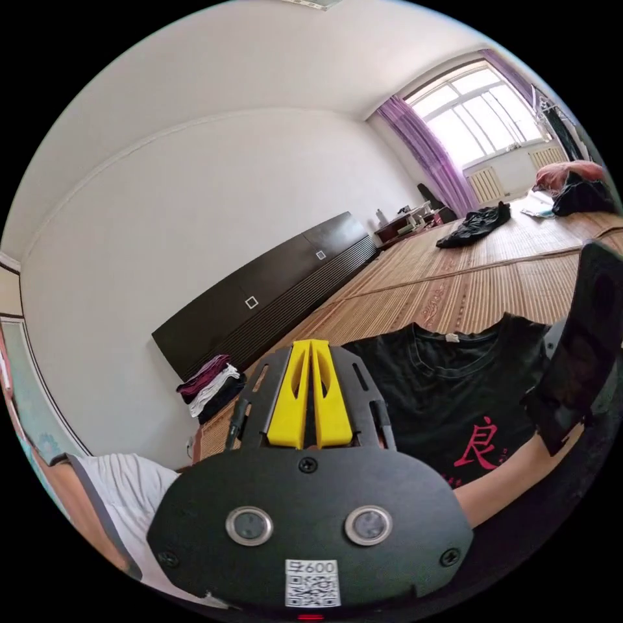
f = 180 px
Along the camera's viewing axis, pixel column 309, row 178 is 6.2 feet out.
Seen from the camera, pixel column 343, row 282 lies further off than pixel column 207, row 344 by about 1.8 feet.
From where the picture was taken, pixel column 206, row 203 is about 4.6 feet away.
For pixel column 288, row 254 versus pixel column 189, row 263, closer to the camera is pixel column 189, row 263.
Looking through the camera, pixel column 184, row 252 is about 4.4 feet away.
